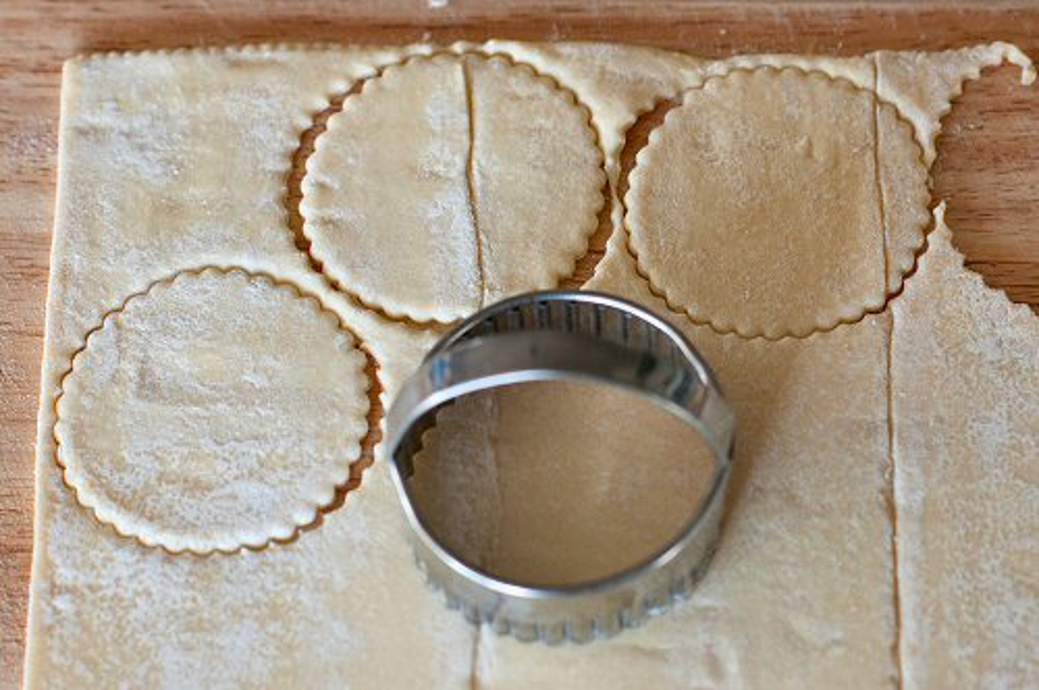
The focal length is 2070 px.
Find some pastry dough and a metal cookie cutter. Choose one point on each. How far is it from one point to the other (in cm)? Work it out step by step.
Pastry dough: pixel (212, 414), depth ≈ 52.8 cm
Metal cookie cutter: pixel (566, 358), depth ≈ 46.6 cm
Offset across the image ≈ 9.0 cm
Depth offset = 52.8 - 46.6 = 6.2 cm
Straight-line distance = √(offset across the image² + depth offset²) = √(9.0² + 6.2²) = 10.9 cm
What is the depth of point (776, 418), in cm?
52.2
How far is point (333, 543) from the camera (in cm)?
51.2
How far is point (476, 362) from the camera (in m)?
0.472
